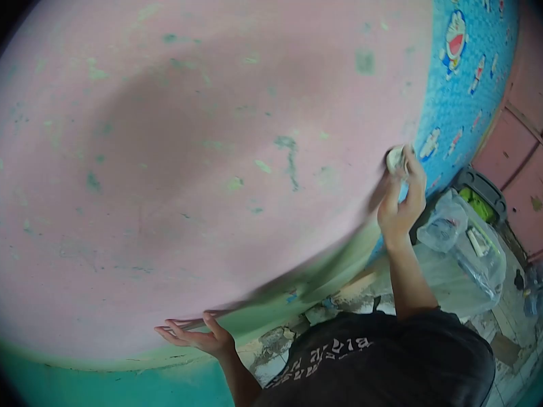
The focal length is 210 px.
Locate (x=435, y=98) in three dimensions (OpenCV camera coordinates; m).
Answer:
(0.253, -0.169, 0.220)

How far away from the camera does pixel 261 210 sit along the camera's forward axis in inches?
8.74

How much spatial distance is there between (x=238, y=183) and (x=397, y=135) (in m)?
0.226

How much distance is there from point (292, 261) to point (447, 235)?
1.684 ft

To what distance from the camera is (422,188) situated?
26.5cm

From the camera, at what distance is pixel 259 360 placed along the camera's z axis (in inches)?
49.40

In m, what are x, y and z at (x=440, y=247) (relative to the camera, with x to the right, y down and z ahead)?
(0.487, 0.122, 0.447)

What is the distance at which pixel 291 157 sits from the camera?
18.7cm

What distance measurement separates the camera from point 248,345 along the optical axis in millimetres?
1335

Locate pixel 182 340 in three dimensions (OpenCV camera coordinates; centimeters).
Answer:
(-19.0, 27.9, 33.4)

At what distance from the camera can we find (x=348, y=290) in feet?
4.435

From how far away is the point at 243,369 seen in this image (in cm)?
37.0

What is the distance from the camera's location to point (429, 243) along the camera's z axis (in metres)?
0.473

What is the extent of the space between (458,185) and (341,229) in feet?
3.428

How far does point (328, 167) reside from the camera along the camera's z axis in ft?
0.737
